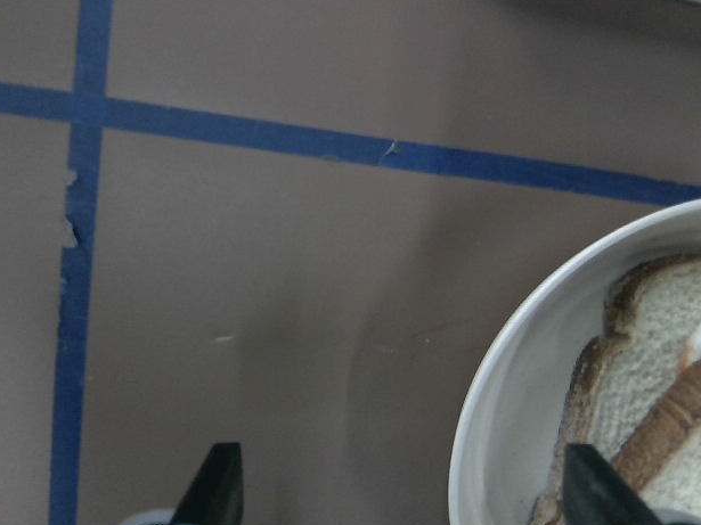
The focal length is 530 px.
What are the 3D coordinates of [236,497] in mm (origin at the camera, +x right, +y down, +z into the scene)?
(-30, 62, 139)

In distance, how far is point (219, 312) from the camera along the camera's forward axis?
0.189 meters

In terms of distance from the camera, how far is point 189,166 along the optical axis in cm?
17.9

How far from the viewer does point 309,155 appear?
0.182m

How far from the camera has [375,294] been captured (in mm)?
194

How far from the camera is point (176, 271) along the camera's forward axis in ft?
0.606

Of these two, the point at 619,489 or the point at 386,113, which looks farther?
the point at 386,113

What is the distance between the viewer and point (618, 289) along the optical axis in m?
0.194

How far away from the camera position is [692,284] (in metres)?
0.187

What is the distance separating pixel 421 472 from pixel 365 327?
65mm

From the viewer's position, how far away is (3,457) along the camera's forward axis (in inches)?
7.49

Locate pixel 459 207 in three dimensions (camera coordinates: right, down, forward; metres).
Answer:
(0.040, -0.020, 0.191)

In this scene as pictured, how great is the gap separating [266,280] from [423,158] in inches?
2.78

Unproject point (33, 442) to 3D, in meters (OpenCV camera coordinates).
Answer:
(-0.114, 0.065, 0.190)

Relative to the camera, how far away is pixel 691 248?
7.64 inches

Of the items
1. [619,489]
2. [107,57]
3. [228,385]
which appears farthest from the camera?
[228,385]

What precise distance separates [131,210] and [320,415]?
101mm

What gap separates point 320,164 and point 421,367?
0.085 m

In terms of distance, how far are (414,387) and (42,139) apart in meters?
0.155

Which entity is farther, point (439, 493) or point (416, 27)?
point (439, 493)

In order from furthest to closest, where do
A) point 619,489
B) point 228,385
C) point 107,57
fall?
1. point 228,385
2. point 107,57
3. point 619,489

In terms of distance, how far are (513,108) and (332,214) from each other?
74 mm

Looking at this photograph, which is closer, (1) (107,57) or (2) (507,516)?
(1) (107,57)
